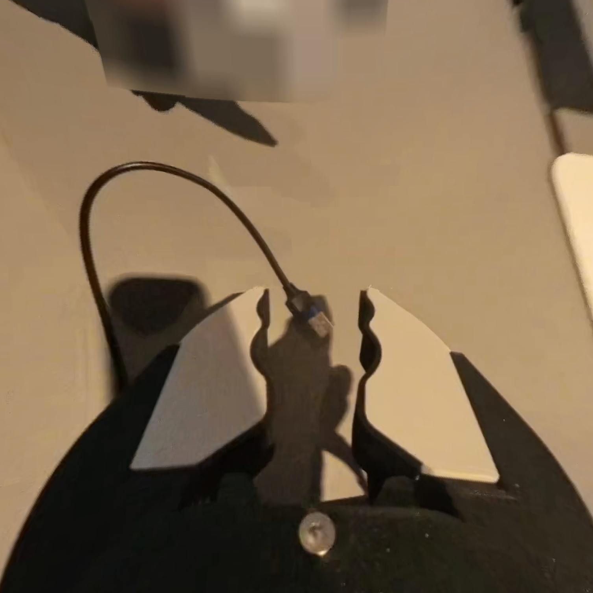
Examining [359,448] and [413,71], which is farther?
[413,71]

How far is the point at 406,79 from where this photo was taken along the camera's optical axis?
257 millimetres

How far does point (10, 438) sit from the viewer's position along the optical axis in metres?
0.14

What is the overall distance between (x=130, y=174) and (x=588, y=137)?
1.372ft

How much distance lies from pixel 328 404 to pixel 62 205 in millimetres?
172

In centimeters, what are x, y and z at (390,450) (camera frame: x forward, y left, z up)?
(6.4, -2.0, -3.2)

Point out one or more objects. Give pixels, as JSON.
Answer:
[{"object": "blue band", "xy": [311, 311]}, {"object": "black USB cable", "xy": [164, 168]}]

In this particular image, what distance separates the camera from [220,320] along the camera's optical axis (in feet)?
0.34

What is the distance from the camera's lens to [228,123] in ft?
0.67

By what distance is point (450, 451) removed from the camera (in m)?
0.06

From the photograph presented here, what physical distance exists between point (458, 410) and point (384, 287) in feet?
0.47

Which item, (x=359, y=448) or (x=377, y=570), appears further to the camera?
(x=359, y=448)

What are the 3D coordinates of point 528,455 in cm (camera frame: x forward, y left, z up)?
(5.9, -4.7, -3.2)

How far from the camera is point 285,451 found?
165 mm

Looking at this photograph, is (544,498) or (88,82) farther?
(88,82)

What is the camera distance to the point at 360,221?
213 mm

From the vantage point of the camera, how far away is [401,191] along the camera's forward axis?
0.751 feet

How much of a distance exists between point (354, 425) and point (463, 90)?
317mm
